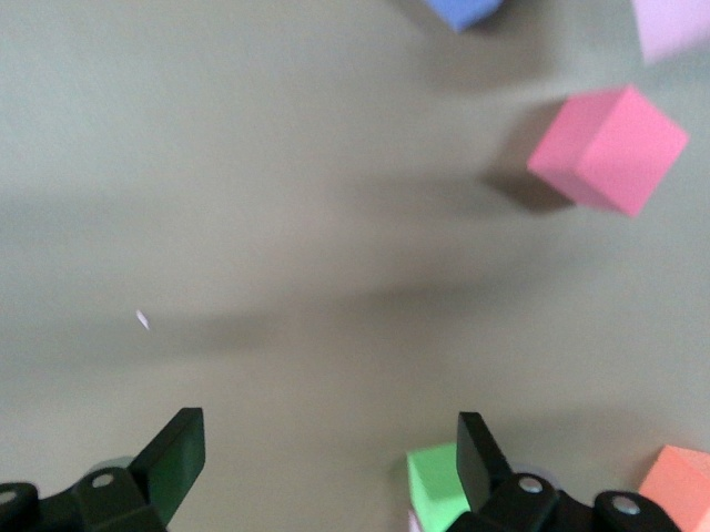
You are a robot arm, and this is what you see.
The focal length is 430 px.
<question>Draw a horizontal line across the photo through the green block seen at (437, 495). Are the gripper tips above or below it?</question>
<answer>above</answer>
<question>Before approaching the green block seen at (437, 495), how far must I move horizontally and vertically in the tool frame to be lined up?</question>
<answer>right 0.072 meters, down 0.127 meters</answer>
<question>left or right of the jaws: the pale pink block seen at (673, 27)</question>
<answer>right</answer>
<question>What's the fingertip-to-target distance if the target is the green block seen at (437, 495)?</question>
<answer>0.215 meters</answer>
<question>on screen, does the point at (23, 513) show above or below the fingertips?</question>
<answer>below</answer>
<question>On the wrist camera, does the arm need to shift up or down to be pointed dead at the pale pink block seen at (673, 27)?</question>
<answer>up</answer>
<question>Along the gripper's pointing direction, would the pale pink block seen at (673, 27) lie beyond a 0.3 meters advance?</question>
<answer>no</answer>
